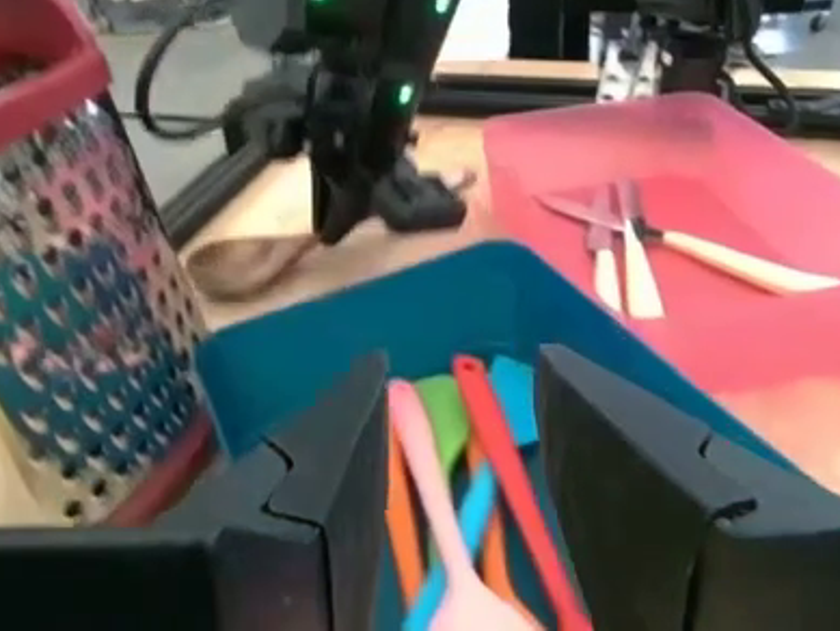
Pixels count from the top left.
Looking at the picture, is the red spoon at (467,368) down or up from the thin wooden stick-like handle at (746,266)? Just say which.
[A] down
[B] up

A

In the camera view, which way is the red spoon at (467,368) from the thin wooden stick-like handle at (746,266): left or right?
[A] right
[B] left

B

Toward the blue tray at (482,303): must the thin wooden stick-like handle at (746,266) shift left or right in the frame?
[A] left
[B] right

A

